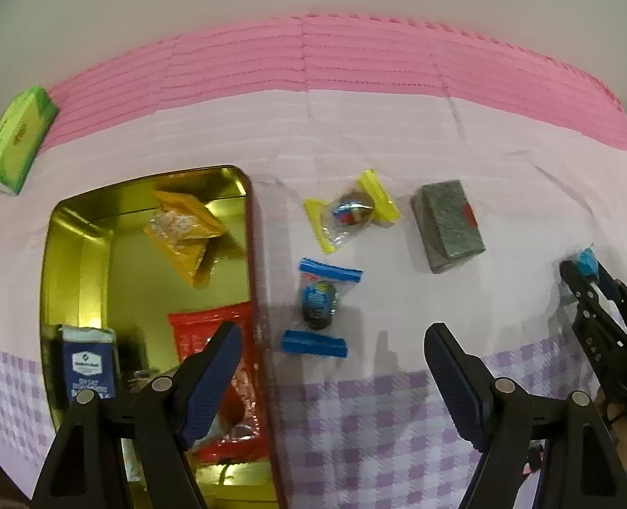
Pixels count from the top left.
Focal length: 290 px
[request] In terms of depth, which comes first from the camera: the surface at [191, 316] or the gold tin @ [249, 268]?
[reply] gold tin @ [249, 268]
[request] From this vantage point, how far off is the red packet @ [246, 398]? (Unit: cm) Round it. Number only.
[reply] 17
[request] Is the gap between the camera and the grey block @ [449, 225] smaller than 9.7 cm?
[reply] No
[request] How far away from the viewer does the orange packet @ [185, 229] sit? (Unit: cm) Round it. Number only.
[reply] 17
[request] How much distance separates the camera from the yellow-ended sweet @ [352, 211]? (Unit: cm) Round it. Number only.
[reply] 19
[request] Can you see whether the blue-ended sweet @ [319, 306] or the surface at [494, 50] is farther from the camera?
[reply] surface at [494, 50]
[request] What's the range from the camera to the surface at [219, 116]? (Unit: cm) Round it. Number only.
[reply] 23
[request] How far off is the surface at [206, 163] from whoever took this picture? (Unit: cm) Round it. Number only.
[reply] 22
